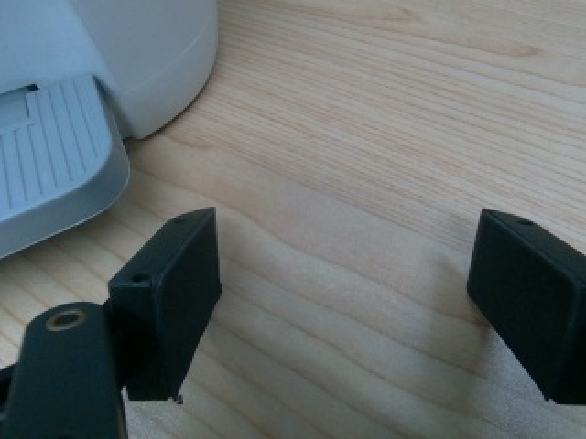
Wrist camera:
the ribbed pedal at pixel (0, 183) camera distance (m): 0.089
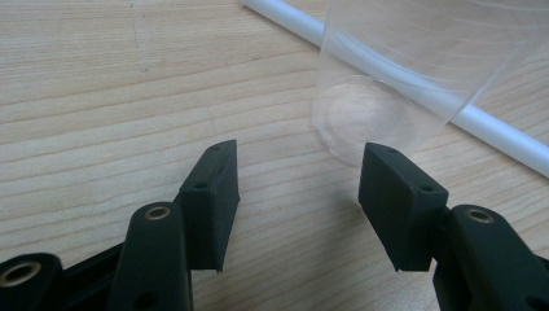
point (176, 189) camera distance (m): 0.109
